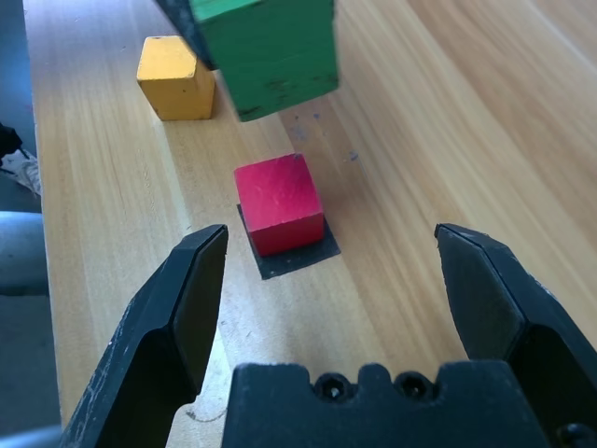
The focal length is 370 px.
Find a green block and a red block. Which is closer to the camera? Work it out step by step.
Green block: at (272, 49), depth ≈ 12.4 cm
Red block: at (281, 204), depth ≈ 20.1 cm
Compare the depths: 12.4 < 20.1
Closer to the camera: green block
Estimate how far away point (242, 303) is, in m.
0.218
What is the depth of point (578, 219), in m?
0.223
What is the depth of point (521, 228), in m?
0.224
